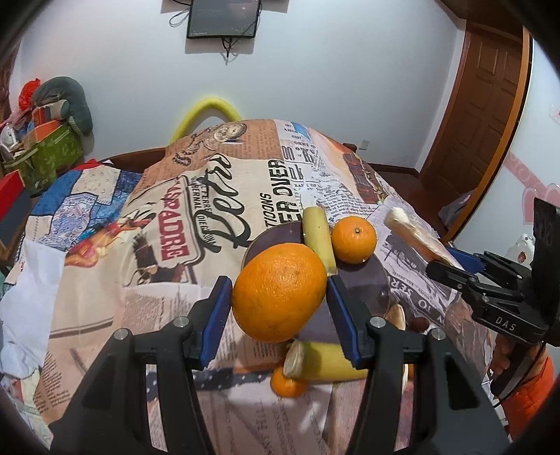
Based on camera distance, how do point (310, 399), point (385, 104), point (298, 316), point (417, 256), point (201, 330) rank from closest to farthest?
1. point (201, 330)
2. point (298, 316)
3. point (310, 399)
4. point (417, 256)
5. point (385, 104)

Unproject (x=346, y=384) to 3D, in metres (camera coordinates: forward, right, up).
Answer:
(0.167, 0.066, -0.162)

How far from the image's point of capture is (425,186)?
1926 mm

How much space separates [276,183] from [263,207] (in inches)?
3.52

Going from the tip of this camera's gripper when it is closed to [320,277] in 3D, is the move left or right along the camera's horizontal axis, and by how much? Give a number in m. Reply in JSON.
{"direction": "right", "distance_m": 0.021}

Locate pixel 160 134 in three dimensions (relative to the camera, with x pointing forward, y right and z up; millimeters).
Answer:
(1184, -804, 612)

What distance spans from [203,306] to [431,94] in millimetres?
2358

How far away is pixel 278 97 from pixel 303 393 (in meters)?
1.495

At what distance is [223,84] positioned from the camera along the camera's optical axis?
109.5 centimetres

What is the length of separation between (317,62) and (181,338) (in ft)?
5.142

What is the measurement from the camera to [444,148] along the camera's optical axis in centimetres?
158.7

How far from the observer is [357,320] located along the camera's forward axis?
77mm

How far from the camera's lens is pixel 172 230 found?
28.7cm

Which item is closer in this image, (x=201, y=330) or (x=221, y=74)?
(x=201, y=330)

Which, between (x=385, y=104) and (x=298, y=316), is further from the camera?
(x=385, y=104)

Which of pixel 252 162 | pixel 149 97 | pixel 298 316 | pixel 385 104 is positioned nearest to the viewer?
pixel 298 316

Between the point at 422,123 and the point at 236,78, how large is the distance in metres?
1.780

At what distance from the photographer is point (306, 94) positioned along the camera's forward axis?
50.47 inches

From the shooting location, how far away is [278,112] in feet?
4.386

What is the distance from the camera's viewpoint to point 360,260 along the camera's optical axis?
27.6cm

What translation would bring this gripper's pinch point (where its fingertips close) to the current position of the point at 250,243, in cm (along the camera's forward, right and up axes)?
(17.3, -4.3, 1.0)

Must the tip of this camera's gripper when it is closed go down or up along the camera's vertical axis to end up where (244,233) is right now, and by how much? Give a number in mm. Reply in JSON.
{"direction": "up", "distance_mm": 23}

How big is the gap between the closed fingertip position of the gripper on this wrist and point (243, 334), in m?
0.112

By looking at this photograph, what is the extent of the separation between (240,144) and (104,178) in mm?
585

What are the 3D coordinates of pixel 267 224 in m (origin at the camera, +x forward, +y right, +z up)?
(0.344, -0.021, 0.002)

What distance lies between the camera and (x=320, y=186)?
471 millimetres
